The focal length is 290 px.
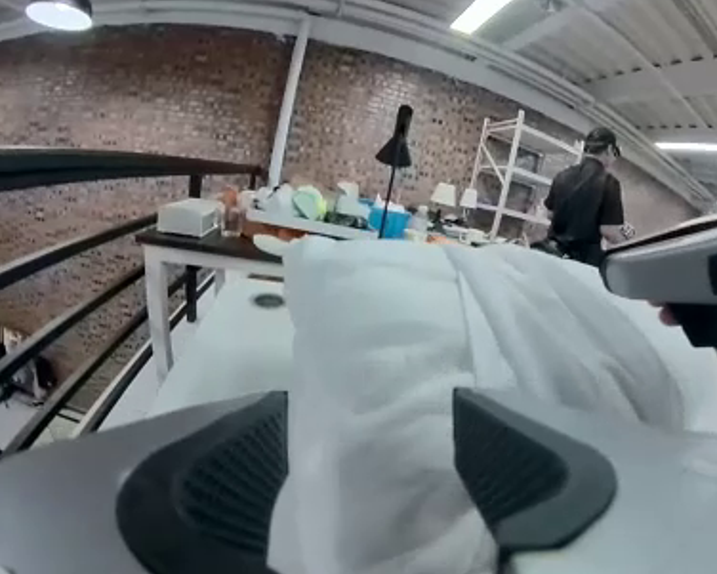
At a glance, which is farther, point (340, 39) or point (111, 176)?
point (340, 39)

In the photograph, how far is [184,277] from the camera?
1.332 metres

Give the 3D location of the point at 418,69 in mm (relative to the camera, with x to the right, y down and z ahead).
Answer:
(637, -2285, 2515)

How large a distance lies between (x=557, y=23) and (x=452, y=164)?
1734 mm

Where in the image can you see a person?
(584, 199)

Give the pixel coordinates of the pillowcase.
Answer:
[384, 441]

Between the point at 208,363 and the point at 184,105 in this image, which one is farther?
the point at 184,105

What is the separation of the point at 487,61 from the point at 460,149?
103.5 centimetres

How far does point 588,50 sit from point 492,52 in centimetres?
113.2

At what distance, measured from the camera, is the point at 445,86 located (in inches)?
102.94

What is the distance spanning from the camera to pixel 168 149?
2449mm

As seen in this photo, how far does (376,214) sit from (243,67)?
2.513 meters

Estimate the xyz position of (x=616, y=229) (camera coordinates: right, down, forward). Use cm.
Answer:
(136.1, -26.6, 119.5)

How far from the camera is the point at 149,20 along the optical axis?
6.093 feet

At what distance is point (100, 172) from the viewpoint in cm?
54.7

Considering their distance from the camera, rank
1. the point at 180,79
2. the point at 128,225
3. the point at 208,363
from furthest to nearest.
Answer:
the point at 180,79 → the point at 128,225 → the point at 208,363

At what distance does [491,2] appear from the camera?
4.079 feet

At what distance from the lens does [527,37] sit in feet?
5.818

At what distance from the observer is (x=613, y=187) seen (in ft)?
3.860
